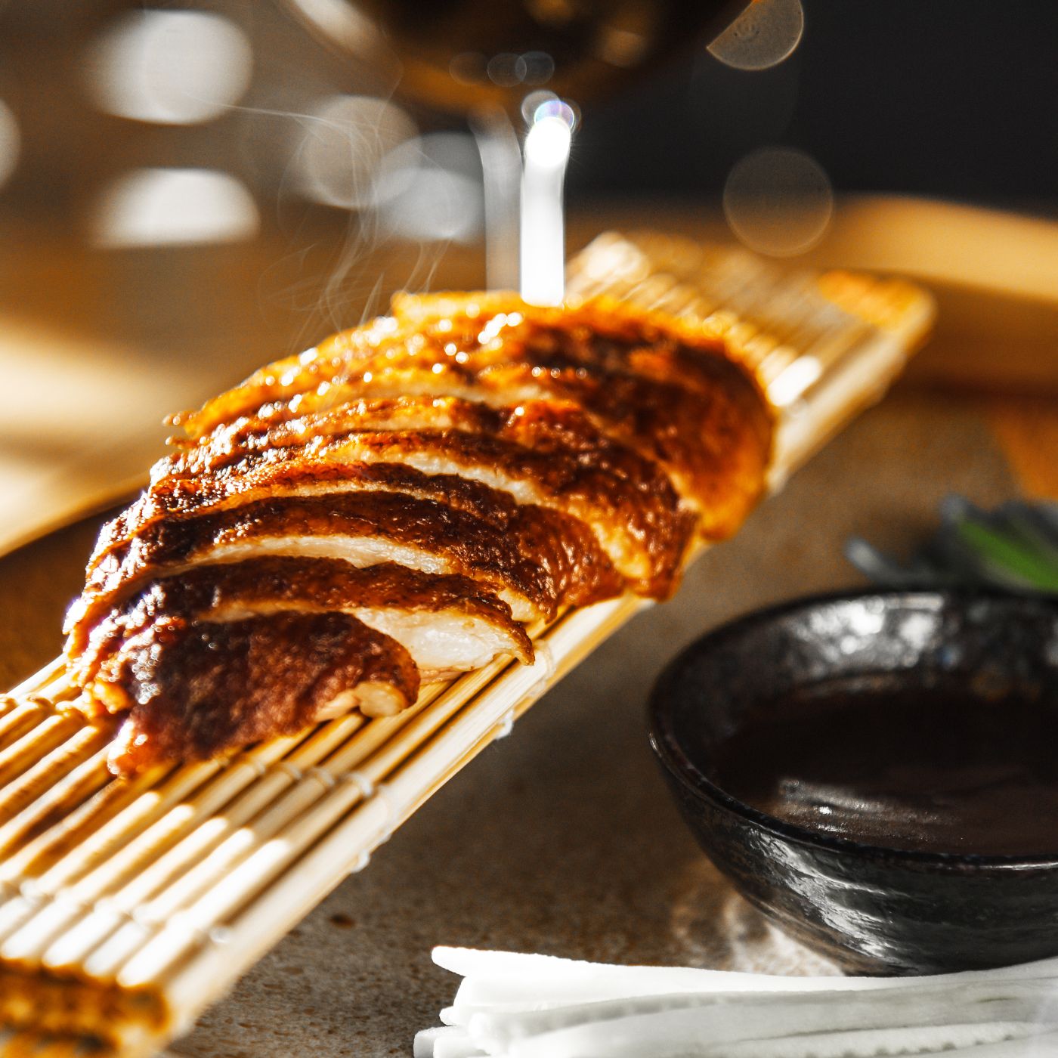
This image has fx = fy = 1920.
How far away from the viewer does the glazed duck breast at (405, 516) sit? In cm, please. Digits only. Answer: 33.3
